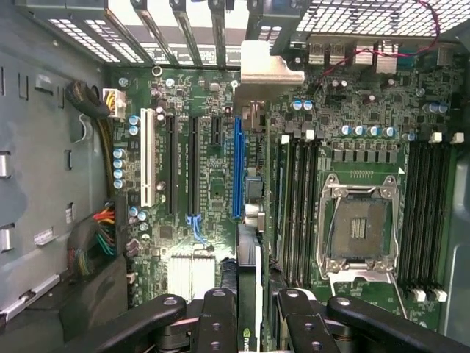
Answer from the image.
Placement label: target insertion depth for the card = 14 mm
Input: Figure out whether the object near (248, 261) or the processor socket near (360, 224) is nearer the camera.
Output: the object near (248, 261)
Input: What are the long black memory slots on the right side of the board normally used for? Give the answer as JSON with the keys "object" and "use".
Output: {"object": "memory slots", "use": "holding RAM modules"}
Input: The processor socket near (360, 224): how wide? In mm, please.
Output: 75 millimetres
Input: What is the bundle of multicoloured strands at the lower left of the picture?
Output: It is a bundle of cable wires.
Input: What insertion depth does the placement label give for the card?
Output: 14 mm
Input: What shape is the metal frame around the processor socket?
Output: The frame is roughly square.
